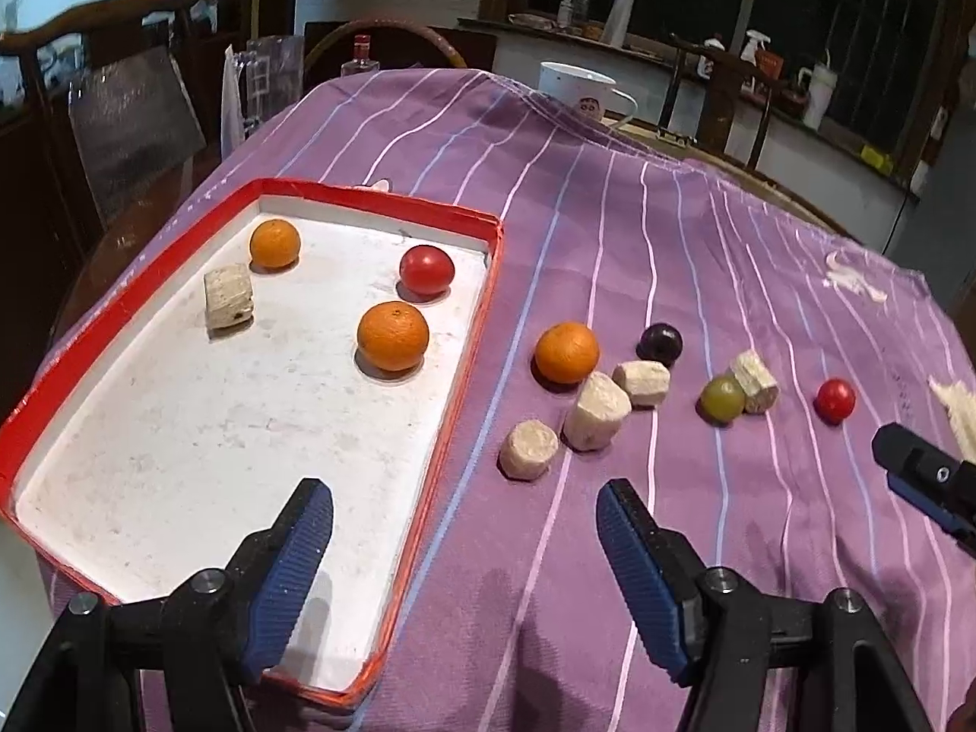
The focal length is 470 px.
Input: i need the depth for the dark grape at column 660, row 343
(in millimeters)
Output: 268 mm
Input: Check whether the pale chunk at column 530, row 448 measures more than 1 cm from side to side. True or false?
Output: true
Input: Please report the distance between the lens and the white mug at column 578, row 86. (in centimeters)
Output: 50.6 cm
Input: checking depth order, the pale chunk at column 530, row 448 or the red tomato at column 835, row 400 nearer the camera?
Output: the pale chunk
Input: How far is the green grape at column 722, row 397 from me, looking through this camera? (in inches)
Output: 9.4 in
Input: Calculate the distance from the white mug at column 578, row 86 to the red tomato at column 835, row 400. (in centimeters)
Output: 46.9 cm
